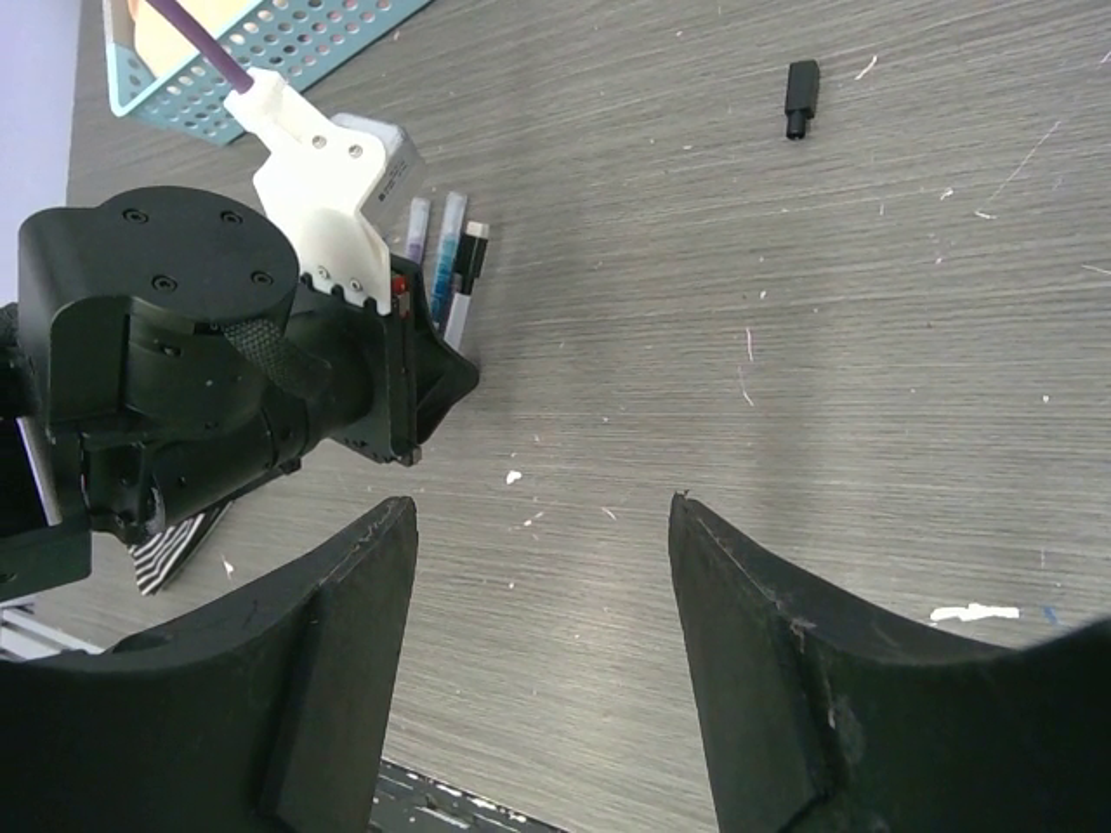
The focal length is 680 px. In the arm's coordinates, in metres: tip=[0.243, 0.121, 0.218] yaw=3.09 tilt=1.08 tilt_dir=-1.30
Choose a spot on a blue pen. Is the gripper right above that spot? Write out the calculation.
Blue pen: pixel (457, 200)
Where the gripper would land: (763, 505)
Error right in the image ≈ -0.178 m
Error up in the image ≈ 0.189 m
Image right, in the arm's axes = (cos(yaw), sin(yaw)) = (cos(3.09), sin(3.09)) = (-0.999, 0.052)
Image up, in the arm's axes = (-sin(yaw), cos(yaw)) = (-0.052, -0.999)
Move = error right · image right + error up · image up = -0.178 · (-0.999, 0.052) + 0.189 · (-0.052, -0.999) = (0.168, -0.198) m
New position = tip + move = (0.243, 0.121) + (0.168, -0.198) = (0.411, -0.077) m
Distance to move = √(0.168² + (-0.198)²) = 0.260 m
Lined up (within 0.02 m)? 0.260 ≥ 0.02, so no
